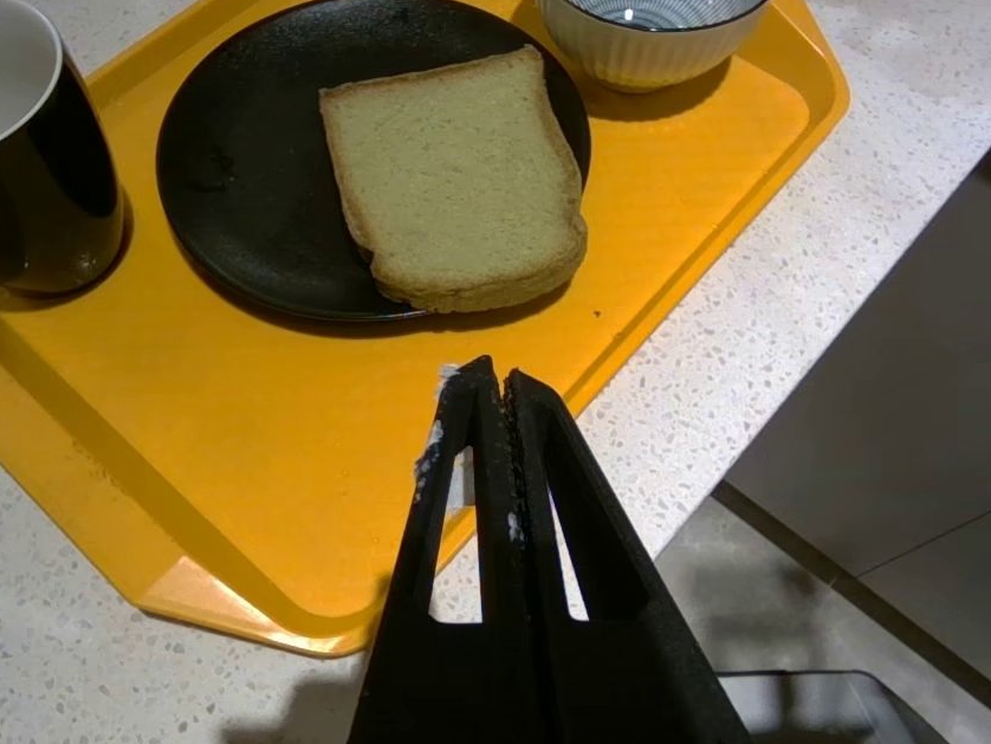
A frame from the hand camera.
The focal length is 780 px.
Question: Could you tell me whether the pale square bread slice at pixel (452, 179) would fit into a gap 5 cm wide?
Answer: no

Question: Camera distance of the pale square bread slice at pixel (452, 179), in centimetres? Reply in plain English.
Answer: Maybe 34 cm.

Question: Tell me: the round black plate at pixel (240, 186) or the yellow plastic tray at pixel (240, 480), which is nearer the camera? Reply in plain English.
Answer: It's the yellow plastic tray.

Question: what is distance between the yellow plastic tray at pixel (240, 480) and the round black plate at pixel (240, 186)
I need it in centimetres. Reply in plain English.
Answer: Just about 14 cm.

Question: Distance of the small striped bowl at pixel (652, 33) from the lens, in centimetres? Reply in plain English.
Answer: The camera is 33 cm from the small striped bowl at pixel (652, 33).

